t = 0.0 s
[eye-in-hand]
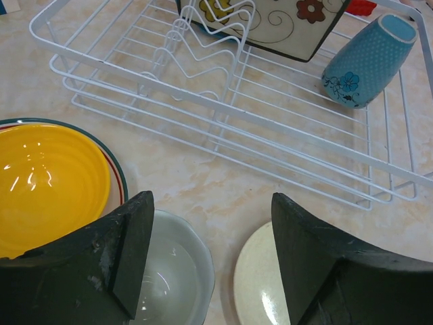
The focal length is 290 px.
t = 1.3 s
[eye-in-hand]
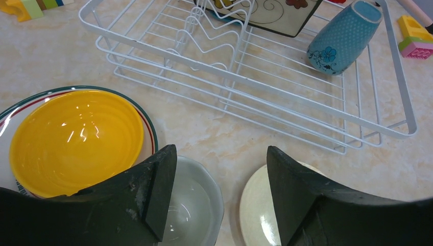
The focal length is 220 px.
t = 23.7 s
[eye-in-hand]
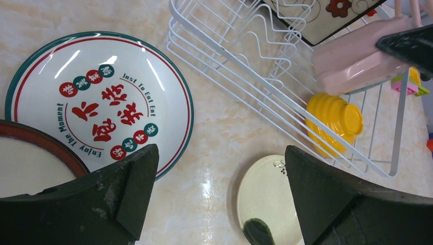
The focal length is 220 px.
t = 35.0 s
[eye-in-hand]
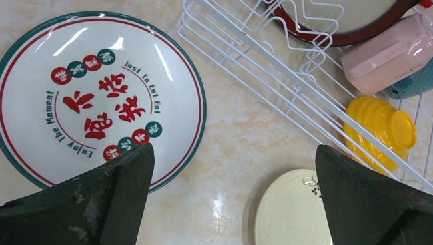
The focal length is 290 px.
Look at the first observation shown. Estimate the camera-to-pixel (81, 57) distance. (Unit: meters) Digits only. 0.239
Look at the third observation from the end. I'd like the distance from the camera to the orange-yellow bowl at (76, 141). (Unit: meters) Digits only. 0.248
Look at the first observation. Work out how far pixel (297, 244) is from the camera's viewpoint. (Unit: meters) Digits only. 0.104
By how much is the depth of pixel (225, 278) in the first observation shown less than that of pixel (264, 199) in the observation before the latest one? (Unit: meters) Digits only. 0.071
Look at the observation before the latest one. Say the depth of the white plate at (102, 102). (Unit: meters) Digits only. 0.275
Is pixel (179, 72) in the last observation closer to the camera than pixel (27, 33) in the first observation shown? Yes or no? Yes
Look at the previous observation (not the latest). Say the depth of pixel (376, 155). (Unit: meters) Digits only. 0.514
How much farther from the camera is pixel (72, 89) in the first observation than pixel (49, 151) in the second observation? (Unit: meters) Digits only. 0.086
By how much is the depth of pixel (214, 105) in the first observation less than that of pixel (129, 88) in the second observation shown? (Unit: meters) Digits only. 0.091
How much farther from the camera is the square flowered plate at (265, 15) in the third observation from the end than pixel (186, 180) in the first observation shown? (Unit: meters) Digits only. 0.060
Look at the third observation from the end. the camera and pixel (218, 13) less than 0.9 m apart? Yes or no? Yes
